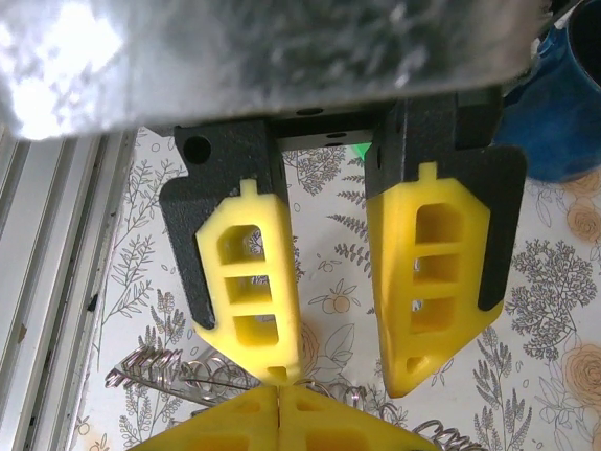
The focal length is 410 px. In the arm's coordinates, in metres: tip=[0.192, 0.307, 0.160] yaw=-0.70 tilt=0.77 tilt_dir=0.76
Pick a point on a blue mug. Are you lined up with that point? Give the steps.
Blue mug: at (554, 110)
Spot straight below the gripper: (246, 397)
Gap right in the picture: about 0.179 m
Gap up in the picture: about 0.159 m
Picture right, in the arm's axes = (cos(yaw), sin(yaw)) = (cos(-0.70), sin(-0.70)) = (0.765, -0.644)
Picture up, in the arm's axes = (-sin(yaw), cos(yaw)) = (0.644, 0.765)
Move = gap right * picture right + gap up * picture up = 0.179 * (0.765, -0.644) + 0.159 * (0.644, 0.765) = (0.239, 0.006) m
Target = tip + move = (0.192, 0.307) + (0.239, 0.006) = (0.431, 0.313) m
Distance to move = sqrt(0.239^2 + 0.006^2) = 0.239 m
Lined up (within 0.02 m)? 0.239 >= 0.02, so no
